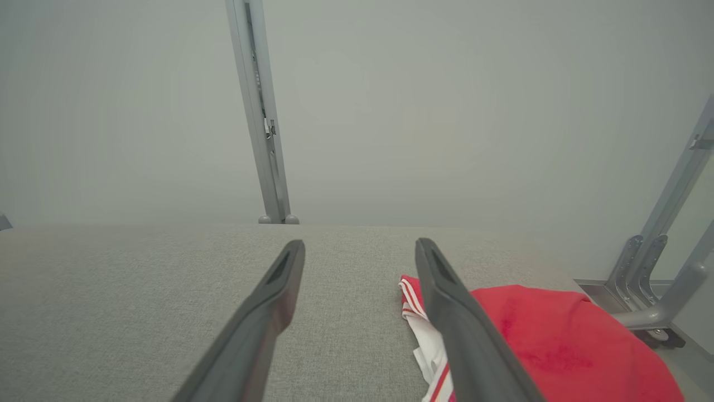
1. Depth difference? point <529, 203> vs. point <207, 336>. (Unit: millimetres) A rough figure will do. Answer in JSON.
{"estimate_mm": 438}
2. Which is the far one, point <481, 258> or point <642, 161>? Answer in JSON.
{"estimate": "point <642, 161>"}
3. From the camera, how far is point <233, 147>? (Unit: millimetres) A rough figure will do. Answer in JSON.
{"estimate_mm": 702}
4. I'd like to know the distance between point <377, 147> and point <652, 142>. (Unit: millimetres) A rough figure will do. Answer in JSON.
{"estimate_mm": 629}
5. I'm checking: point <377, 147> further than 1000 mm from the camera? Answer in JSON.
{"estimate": false}
